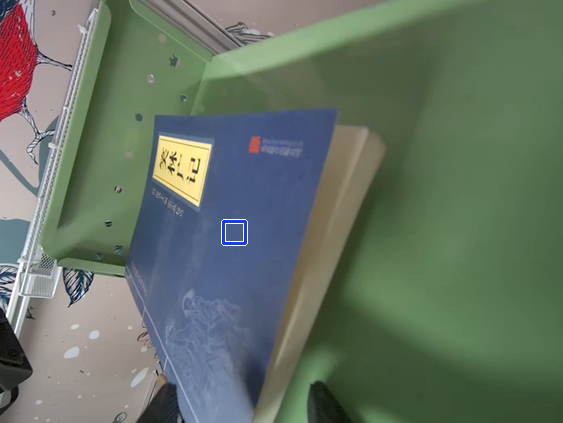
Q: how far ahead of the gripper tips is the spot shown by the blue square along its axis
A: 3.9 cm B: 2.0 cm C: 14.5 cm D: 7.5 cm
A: A
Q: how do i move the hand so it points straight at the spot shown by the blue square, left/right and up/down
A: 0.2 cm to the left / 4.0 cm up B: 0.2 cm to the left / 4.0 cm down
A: A
